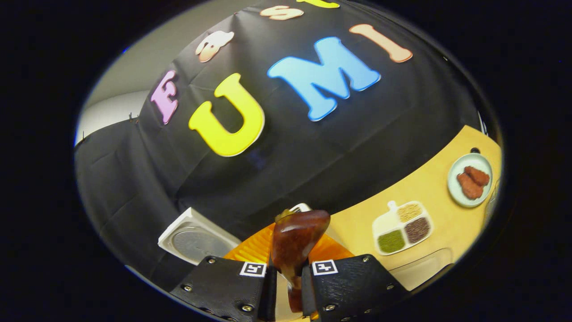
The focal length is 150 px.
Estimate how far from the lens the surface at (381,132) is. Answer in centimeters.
Approximately 42.6 centimeters.

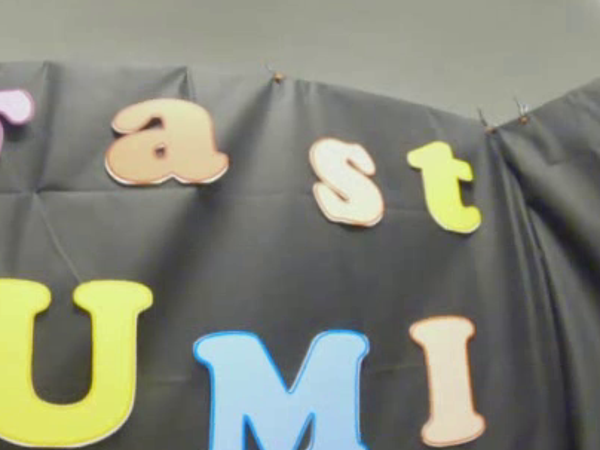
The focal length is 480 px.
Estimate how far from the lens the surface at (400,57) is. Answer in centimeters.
Approximately 237.1 centimeters.

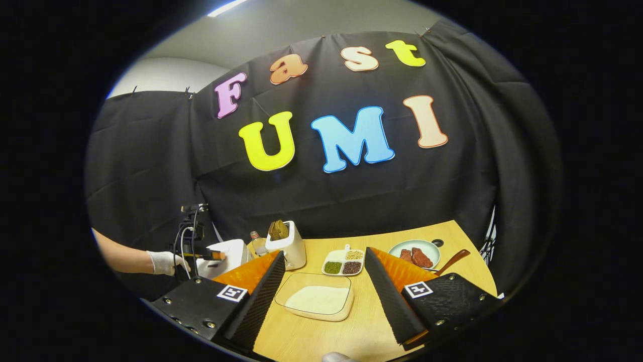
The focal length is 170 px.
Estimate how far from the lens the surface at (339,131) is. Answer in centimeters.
Approximately 73.7 centimeters.

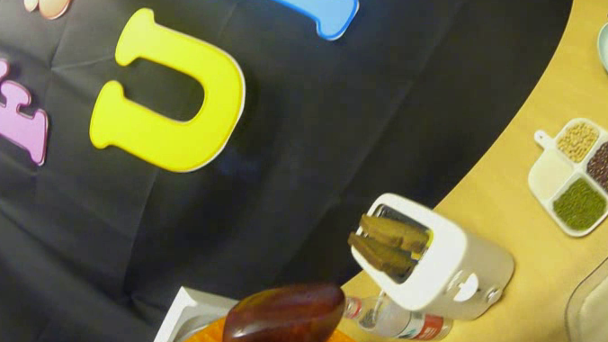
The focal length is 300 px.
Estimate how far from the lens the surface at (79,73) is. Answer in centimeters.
Approximately 48.1 centimeters.

